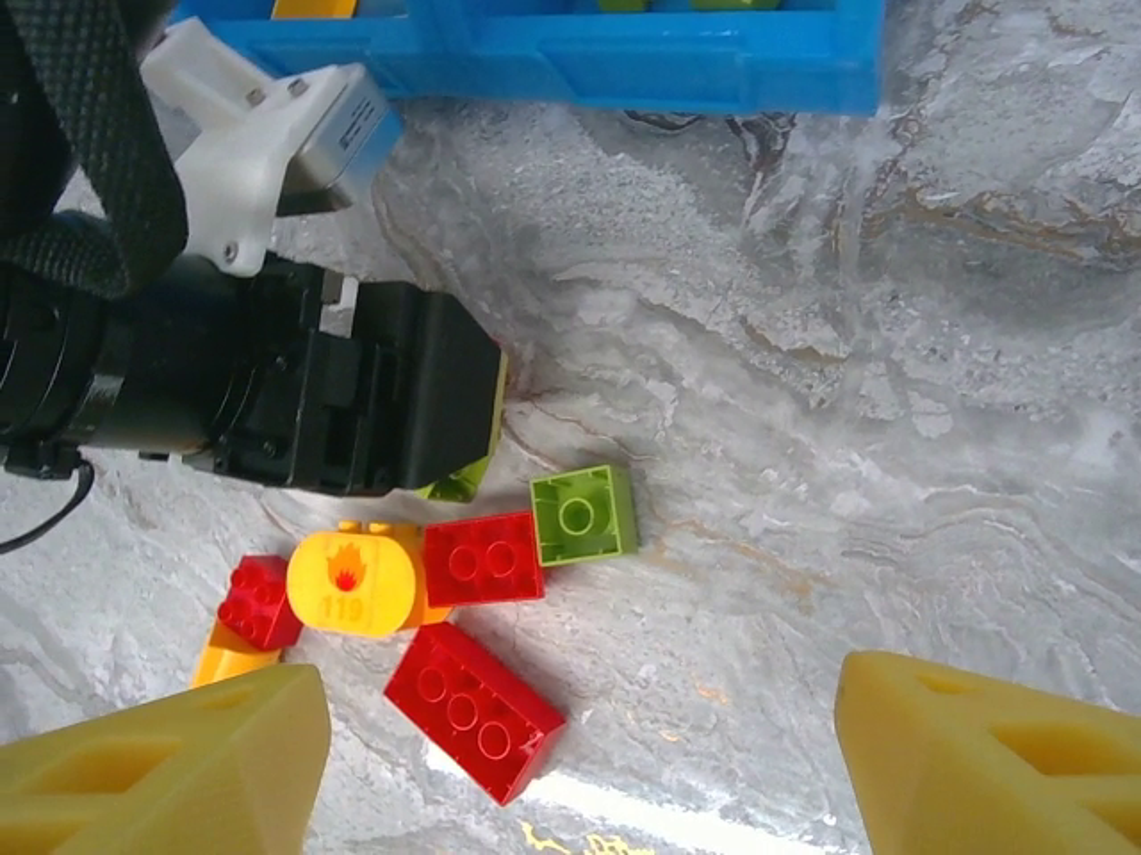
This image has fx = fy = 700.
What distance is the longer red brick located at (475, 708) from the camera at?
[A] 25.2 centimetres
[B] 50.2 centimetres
A
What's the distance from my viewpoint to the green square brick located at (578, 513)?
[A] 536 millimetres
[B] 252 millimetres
B
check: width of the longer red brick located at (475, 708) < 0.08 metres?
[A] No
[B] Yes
B
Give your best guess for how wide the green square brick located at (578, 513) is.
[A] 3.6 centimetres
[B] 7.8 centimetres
A
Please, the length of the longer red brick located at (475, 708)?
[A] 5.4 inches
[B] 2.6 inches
B
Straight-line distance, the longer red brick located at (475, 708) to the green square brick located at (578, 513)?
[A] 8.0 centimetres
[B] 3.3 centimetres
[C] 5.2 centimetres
A
